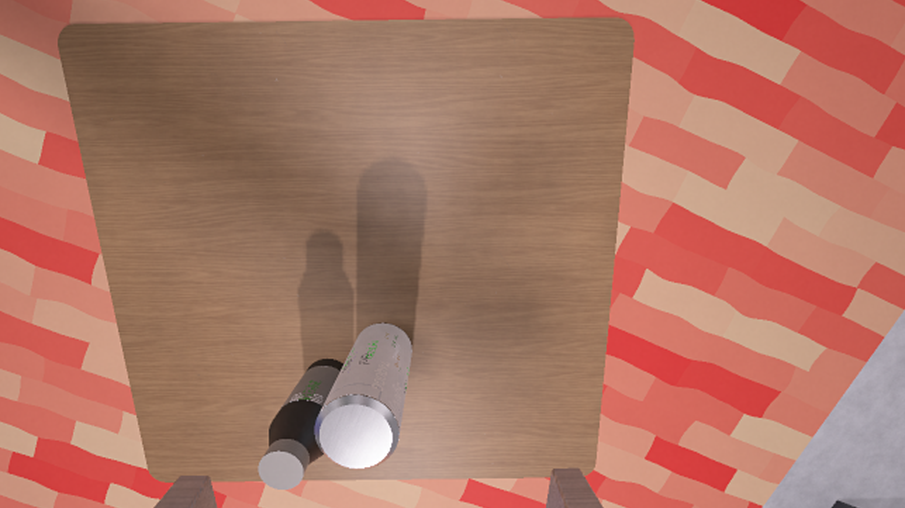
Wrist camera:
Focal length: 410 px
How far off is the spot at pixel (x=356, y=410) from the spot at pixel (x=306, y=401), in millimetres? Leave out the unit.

83

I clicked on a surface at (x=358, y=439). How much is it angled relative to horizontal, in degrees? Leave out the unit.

0

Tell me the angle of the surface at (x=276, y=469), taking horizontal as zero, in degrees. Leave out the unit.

0

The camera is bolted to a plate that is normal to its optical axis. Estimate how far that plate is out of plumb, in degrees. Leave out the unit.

79

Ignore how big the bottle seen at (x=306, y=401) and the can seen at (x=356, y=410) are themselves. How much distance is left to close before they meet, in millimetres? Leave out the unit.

13

